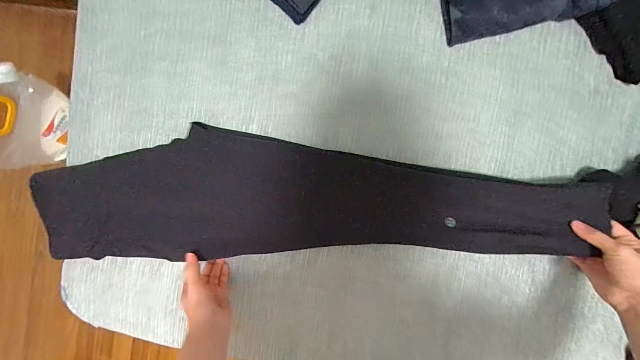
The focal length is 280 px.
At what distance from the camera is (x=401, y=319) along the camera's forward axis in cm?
45.6

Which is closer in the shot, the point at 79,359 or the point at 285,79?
the point at 285,79

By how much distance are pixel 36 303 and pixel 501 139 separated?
157.6 cm

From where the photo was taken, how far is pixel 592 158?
0.436m

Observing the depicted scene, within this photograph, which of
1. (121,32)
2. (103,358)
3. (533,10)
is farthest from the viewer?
(103,358)

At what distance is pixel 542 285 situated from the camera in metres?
0.448

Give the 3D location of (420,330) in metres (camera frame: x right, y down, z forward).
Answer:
(0.163, 0.244, 0.452)

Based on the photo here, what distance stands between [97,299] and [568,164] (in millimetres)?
829

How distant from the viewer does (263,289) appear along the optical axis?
0.479 m

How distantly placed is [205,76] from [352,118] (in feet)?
0.848

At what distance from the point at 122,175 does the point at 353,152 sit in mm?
403

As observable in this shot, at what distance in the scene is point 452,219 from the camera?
0.417m

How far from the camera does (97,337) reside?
971mm

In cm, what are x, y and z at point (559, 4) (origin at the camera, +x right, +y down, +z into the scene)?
(34.9, -25.6, 40.4)

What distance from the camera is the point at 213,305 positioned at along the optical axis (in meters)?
0.393

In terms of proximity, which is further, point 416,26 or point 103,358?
point 103,358

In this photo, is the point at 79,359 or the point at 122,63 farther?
the point at 79,359

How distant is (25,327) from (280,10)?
1448 millimetres

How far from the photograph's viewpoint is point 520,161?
443 mm

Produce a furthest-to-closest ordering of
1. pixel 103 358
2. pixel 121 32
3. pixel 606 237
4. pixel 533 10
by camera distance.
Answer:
pixel 103 358 → pixel 121 32 → pixel 533 10 → pixel 606 237

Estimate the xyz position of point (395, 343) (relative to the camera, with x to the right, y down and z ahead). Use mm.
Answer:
(125, 271, 459)

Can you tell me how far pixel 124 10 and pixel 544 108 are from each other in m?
0.705

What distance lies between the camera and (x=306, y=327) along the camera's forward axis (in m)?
0.471
